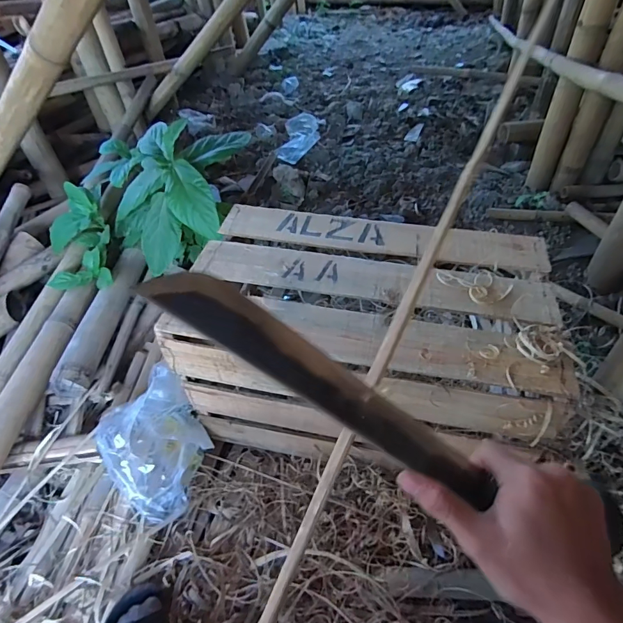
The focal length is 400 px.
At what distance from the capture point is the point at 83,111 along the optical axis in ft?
5.518

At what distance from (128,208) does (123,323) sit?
1.106ft

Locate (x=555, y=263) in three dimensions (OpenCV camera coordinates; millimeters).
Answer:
(757, -148, 1228)

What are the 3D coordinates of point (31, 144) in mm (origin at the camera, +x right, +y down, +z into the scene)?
(-948, -563, 1338)

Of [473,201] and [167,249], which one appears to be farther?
[473,201]

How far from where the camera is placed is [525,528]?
0.791ft

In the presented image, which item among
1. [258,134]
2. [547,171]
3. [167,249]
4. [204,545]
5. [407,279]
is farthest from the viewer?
[258,134]

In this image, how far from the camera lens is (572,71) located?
1000mm

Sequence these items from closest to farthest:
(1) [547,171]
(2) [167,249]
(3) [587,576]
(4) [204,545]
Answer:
1. (3) [587,576]
2. (4) [204,545]
3. (2) [167,249]
4. (1) [547,171]

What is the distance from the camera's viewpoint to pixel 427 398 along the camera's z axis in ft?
1.787

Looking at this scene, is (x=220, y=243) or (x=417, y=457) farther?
(x=220, y=243)

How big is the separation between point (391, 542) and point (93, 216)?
105.5 centimetres

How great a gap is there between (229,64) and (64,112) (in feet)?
3.621

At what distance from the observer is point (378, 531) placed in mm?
661

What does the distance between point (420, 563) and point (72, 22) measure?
1010mm

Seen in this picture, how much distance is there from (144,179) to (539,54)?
4.195 ft

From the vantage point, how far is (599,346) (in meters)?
1.018

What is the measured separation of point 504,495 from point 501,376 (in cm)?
29.0

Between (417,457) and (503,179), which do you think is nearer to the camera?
(417,457)

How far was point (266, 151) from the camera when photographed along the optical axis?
5.558 feet

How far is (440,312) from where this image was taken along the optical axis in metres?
1.080

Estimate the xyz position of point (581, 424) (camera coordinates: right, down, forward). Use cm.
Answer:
(49.1, 20.6, 72.1)

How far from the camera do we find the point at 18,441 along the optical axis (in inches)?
32.09
